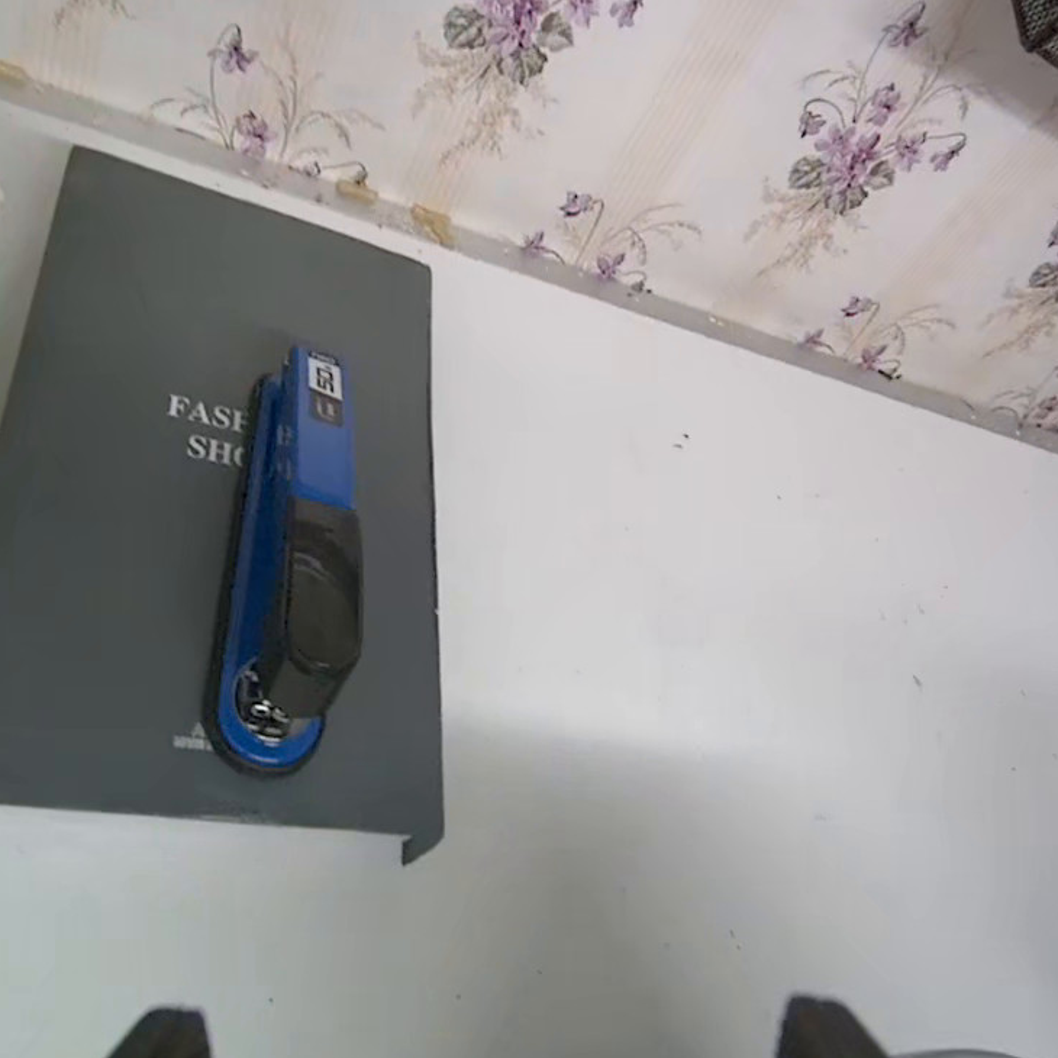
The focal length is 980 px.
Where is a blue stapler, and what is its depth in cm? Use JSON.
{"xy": [292, 603], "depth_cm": 29.9}
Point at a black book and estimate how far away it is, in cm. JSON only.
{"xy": [186, 283], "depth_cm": 41.6}
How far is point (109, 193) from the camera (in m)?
0.421
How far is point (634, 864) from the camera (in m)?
0.422
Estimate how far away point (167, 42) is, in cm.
50.6
